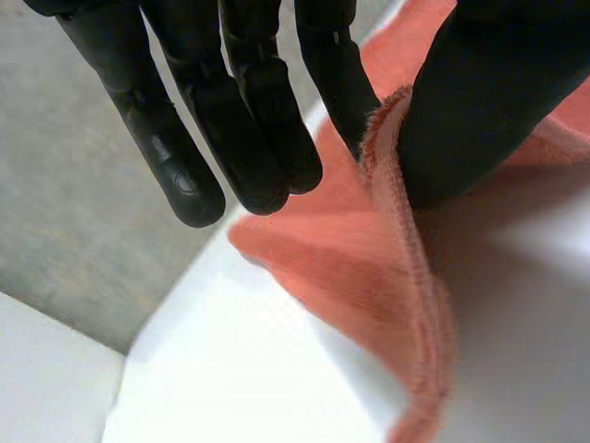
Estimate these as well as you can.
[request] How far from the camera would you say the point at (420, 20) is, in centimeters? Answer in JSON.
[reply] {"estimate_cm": 50}
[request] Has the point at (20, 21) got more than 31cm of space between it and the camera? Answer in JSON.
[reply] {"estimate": true}
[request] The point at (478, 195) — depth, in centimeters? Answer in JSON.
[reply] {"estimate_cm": 21}
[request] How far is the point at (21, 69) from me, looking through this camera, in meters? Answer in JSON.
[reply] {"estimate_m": 0.54}
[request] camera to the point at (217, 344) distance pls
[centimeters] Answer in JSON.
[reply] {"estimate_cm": 36}
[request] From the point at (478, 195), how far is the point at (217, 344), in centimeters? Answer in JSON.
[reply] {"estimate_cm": 25}
